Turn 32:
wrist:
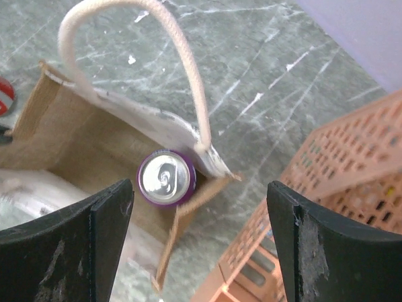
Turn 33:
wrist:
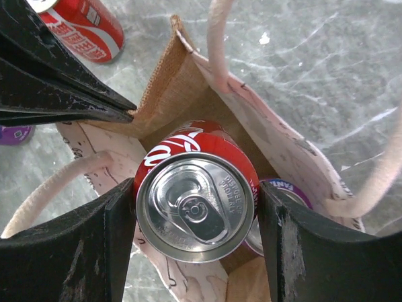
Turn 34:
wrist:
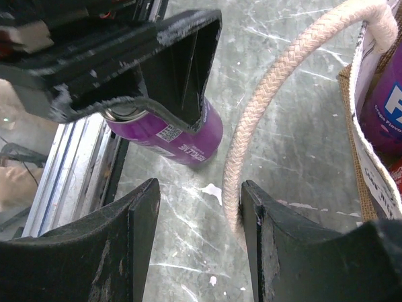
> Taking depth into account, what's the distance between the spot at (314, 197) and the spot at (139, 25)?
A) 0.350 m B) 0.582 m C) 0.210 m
C)
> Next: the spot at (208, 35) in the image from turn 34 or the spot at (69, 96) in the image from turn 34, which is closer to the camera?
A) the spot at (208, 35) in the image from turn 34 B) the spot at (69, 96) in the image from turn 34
B)
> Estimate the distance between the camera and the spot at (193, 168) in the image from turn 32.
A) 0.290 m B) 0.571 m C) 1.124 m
A)
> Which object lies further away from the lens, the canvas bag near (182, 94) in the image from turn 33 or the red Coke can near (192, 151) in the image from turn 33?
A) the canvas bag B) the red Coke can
A)
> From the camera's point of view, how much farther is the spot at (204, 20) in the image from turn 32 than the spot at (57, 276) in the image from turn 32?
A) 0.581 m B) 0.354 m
B)
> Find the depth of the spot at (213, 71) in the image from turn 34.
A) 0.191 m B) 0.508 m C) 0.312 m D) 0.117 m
C)
